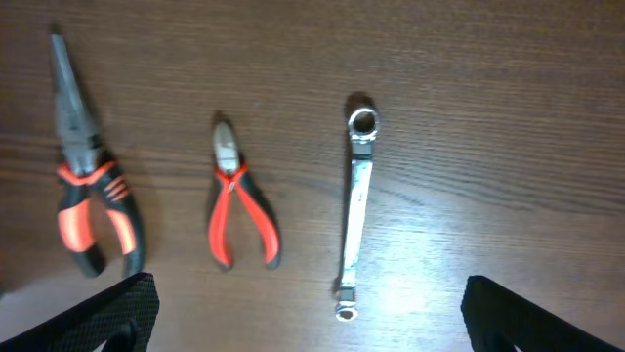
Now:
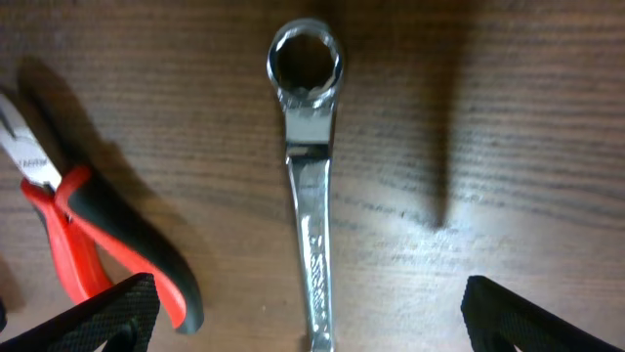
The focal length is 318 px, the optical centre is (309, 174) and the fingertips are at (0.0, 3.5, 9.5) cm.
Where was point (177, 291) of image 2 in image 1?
[274, 240]
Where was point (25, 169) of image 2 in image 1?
[220, 162]
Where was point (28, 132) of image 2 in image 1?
[232, 144]
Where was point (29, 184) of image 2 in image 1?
[219, 169]
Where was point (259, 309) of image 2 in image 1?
[313, 255]
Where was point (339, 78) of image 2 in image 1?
[376, 129]
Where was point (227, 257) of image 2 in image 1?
[301, 220]
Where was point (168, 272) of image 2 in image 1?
[273, 227]
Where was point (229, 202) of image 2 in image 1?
[312, 186]
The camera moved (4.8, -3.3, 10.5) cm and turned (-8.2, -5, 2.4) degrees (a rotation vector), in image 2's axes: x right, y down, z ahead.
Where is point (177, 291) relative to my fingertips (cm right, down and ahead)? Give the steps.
In image 1: (274, 240)
Lens distortion: small
Without the rotation = (274, 240) rotated by (8.2, 5, -2.4) degrees = (304, 194)
Parallax in x = 304 − 177 = 127 px
Pixels from centre = 304 − 309 = -5 px
Depth = (focal length × move right − pixels from centre × move ahead) / parallax = (318 × 4.8 − (-5) × 10.5) / 127 = (1526.4 − (-52.5)) / 127 = 1578.9 / 127 = 12.4 cm
Right of the camera = (x − centre x) × depth / focal length = (177 − 309) × 12.4 / 318 = -5.1 cm
Down from the camera = (y − centre y) × depth / focal length = (291 − 174) × 12.4 / 318 = 4.6 cm
Offset = (right, down, depth) − fingertips = (-5.1, 4.6, 12.4) − (0.0, 3.5, 9.5) = (-5.1, 1.1, 2.9) cm
Is that point where the fingertips would close? no
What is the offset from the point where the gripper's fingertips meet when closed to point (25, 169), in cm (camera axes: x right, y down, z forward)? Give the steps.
In image 1: (220, 162)
Lens distortion: small
Without the rotation = (220, 162) rotated by (8.2, 5, -2.4) degrees = (247, 120)
Parallax in x = 247 − 25 = 222 px
Pixels from centre = 247 − 309 = -62 px
Depth = (focal length × move right − pixels from centre × move ahead) / parallax = (318 × 4.8 − (-62) × 10.5) / 222 = (1526.4 − (-651)) / 222 = 2177.4 / 222 = 9.8 cm
Right of the camera = (x − centre x) × depth / focal length = (25 − 309) × 9.8 / 318 = -8.8 cm
Down from the camera = (y − centre y) × depth / focal length = (169 − 174) × 9.8 / 318 = -0.2 cm
Offset = (right, down, depth) − fingertips = (-8.8, -0.2, 9.8) − (0.0, 3.5, 9.5) = (-8.8, -3.7, 0.3) cm
Is that point where the fingertips would close? no
